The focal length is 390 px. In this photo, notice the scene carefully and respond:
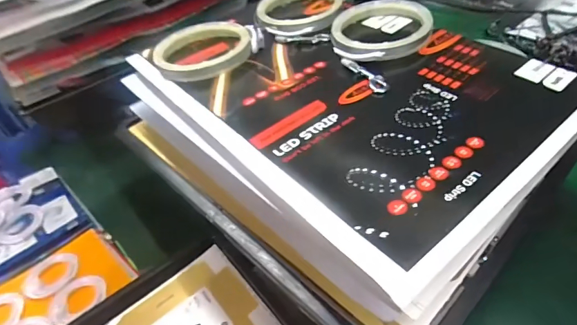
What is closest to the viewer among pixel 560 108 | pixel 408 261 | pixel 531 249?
pixel 408 261

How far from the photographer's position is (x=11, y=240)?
1.25 m

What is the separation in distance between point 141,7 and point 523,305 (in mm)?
771

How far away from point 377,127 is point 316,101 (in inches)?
3.06

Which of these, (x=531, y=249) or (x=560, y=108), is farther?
(x=531, y=249)

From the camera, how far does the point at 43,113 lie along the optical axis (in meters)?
1.92

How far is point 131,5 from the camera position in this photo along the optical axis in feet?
2.46

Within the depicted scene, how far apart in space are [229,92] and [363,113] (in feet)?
0.52

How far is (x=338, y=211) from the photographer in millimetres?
300

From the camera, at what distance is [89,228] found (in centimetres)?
128.2

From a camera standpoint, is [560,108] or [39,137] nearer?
[560,108]

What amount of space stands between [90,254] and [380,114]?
1.07 meters

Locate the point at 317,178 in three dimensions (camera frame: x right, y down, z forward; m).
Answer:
(0.026, 0.013, 0.329)

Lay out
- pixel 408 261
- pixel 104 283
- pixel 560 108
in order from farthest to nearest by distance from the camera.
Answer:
pixel 104 283 > pixel 560 108 > pixel 408 261

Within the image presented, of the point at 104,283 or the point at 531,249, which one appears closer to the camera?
the point at 531,249

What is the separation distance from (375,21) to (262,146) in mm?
269

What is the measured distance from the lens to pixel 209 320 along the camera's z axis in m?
0.69

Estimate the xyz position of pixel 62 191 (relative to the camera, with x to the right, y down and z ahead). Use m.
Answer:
(-0.748, 0.095, 1.408)

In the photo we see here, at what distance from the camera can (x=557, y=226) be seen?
1.233 ft

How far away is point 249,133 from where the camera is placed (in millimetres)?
390

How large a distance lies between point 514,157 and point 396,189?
0.10 meters

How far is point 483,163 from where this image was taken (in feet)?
1.01

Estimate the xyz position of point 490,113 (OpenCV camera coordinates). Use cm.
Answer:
(19.2, -4.6, 34.9)
